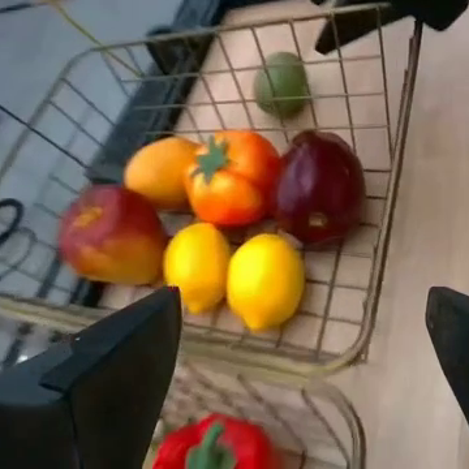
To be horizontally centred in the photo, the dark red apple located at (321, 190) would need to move left.
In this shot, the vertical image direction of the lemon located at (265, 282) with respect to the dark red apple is down.
